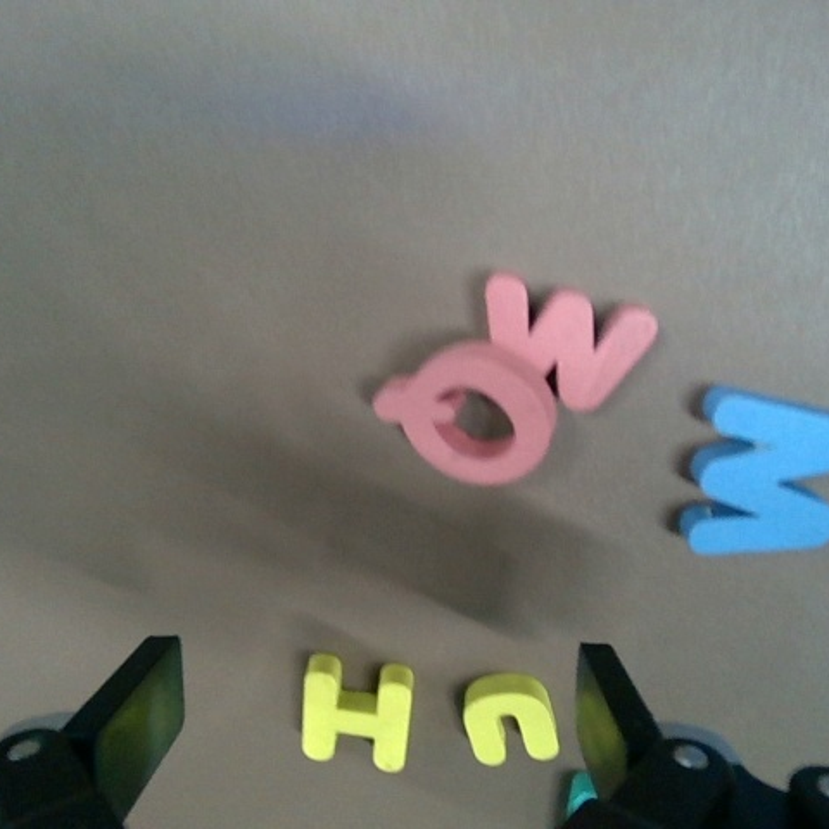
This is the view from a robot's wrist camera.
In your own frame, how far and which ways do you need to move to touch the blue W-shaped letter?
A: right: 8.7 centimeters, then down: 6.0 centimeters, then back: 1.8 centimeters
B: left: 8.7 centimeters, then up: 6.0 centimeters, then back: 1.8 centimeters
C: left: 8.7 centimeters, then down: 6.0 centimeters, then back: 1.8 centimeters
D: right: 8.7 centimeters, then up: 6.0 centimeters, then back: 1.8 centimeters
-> D
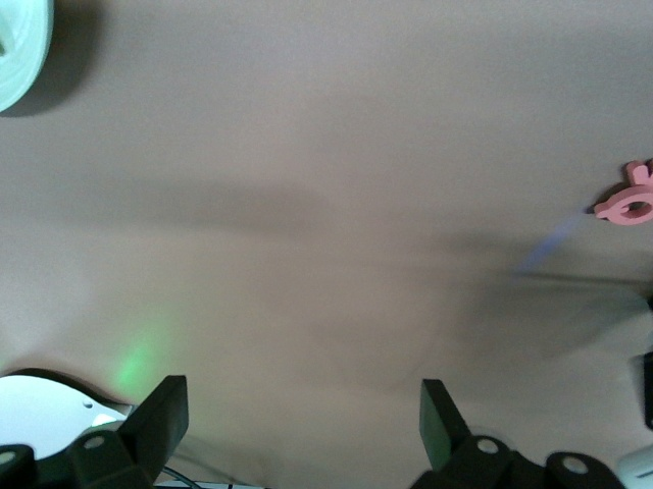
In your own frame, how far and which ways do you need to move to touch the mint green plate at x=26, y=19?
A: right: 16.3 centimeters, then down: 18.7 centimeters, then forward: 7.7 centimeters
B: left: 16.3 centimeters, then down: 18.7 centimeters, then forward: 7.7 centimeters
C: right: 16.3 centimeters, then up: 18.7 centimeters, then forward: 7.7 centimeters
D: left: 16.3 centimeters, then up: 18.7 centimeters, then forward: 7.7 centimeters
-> D
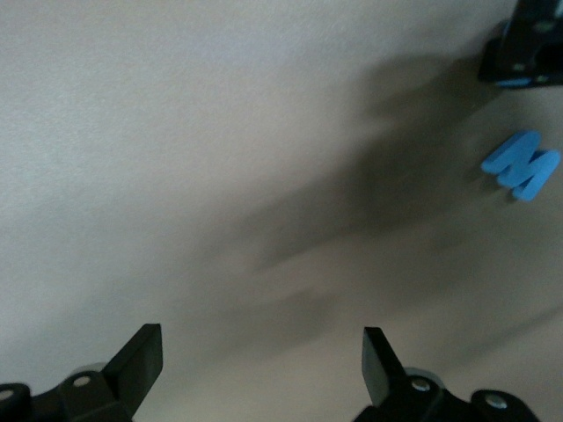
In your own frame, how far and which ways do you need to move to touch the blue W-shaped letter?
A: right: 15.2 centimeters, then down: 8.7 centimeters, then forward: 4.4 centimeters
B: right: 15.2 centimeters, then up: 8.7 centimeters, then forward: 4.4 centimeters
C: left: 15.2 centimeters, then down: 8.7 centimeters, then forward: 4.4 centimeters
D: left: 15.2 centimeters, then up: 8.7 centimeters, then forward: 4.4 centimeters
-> B
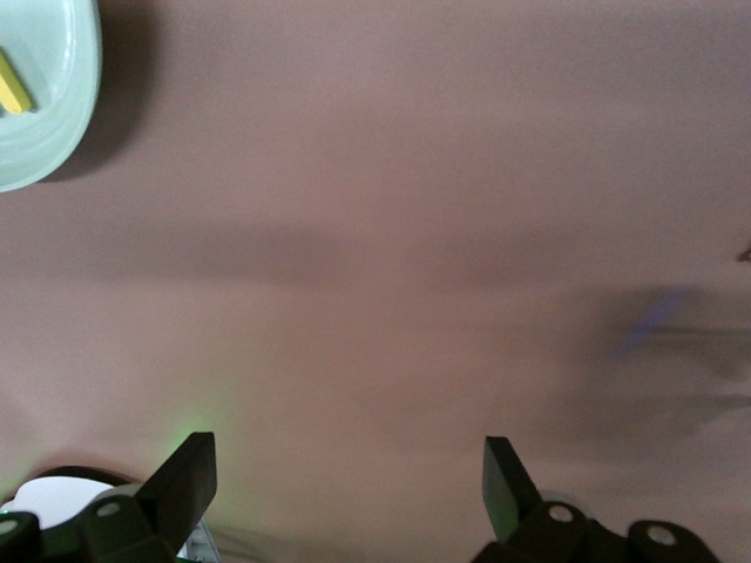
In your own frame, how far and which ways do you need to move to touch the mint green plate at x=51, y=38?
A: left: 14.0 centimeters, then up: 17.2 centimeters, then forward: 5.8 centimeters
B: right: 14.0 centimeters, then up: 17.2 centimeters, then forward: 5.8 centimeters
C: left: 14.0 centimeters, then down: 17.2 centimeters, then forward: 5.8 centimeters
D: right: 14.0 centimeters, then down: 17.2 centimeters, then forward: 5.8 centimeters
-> A
